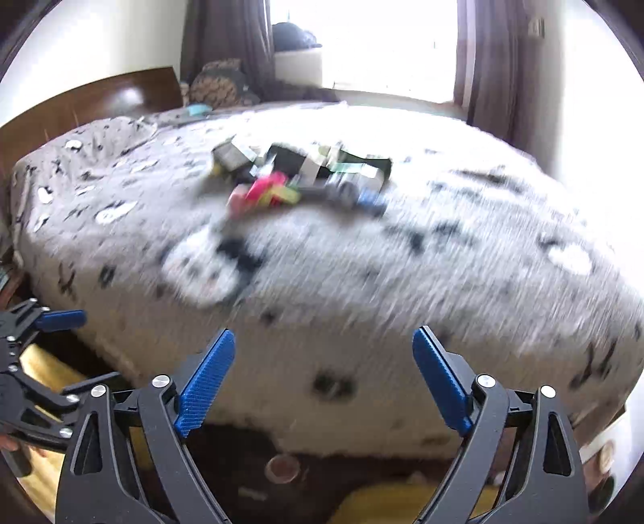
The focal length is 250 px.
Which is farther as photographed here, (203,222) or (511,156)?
(511,156)

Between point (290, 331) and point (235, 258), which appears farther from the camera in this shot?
point (235, 258)

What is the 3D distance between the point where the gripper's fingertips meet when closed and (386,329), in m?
0.04

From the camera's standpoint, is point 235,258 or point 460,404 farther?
point 235,258

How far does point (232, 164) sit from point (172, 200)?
9.5 centimetres

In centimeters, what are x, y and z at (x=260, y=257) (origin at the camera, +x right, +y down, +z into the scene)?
(-4.6, -0.6, 18.5)

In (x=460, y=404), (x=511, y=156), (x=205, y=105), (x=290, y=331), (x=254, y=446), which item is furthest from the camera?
(x=205, y=105)

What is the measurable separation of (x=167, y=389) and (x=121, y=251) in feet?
0.75

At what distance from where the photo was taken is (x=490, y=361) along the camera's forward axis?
0.392 ft

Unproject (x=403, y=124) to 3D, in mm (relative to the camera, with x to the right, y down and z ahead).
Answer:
(269, -458, 684)

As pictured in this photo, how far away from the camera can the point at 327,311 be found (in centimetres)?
15.4

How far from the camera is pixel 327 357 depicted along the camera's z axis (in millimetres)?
143

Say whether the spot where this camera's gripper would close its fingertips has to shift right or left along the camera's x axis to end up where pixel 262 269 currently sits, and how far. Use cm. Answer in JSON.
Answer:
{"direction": "left", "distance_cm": 4.4}

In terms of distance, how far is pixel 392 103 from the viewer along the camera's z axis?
1409mm

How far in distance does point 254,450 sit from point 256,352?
6.4cm

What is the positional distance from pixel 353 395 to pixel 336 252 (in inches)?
4.00

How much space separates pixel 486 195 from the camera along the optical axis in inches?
11.11

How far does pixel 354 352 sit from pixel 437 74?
2.14 metres

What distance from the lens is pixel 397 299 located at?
15.3cm

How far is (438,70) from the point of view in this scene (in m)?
1.31

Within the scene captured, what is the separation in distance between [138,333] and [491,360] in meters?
0.26

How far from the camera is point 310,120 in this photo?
2.265 feet

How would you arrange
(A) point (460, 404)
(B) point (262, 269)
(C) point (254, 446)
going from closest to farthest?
1. (A) point (460, 404)
2. (C) point (254, 446)
3. (B) point (262, 269)

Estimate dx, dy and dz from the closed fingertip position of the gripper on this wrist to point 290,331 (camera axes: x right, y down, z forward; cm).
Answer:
(-2.1, 0.5, 2.3)

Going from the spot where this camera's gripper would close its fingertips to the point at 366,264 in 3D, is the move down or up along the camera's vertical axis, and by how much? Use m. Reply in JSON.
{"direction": "up", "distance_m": 0.037}

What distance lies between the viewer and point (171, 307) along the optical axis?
16.9cm

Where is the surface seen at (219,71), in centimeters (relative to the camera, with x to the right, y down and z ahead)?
(-73.8, -140.3, 127.9)
